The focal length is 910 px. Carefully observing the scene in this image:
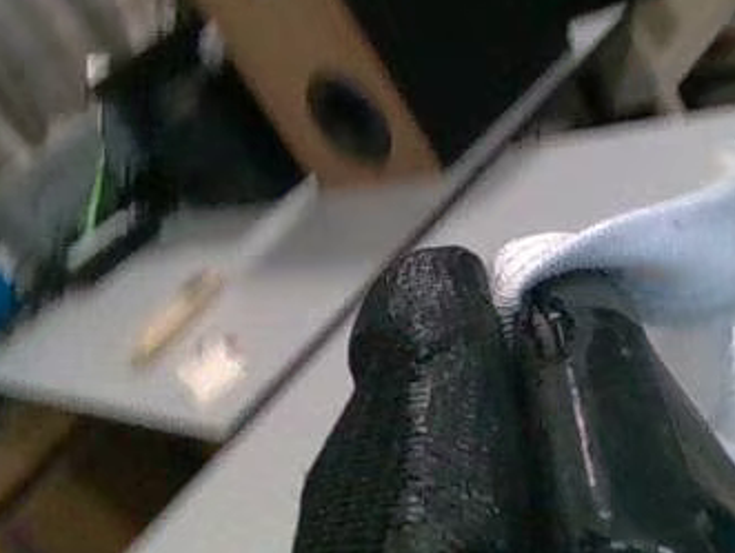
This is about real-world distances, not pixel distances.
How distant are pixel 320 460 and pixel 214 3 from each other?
0.952m

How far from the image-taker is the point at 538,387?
0.072 metres

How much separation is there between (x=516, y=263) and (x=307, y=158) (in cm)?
96.1

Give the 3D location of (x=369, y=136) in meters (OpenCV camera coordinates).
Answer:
(0.004, -0.146, 0.932)

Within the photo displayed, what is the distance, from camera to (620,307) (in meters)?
0.083

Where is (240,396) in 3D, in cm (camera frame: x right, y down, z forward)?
(-9.9, 9.4, 73.7)

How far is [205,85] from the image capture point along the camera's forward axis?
104.9cm

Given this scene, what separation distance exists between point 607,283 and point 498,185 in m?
0.721

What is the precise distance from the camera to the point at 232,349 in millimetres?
825

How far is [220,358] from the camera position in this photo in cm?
81.7

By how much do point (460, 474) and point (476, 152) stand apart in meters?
0.840

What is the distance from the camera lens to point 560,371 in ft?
0.238

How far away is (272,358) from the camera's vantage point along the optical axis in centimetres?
76.6

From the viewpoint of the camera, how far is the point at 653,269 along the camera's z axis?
9.4cm

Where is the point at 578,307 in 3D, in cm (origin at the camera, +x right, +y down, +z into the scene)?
(1.9, 0.3, 8.2)

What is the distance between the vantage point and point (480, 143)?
900mm
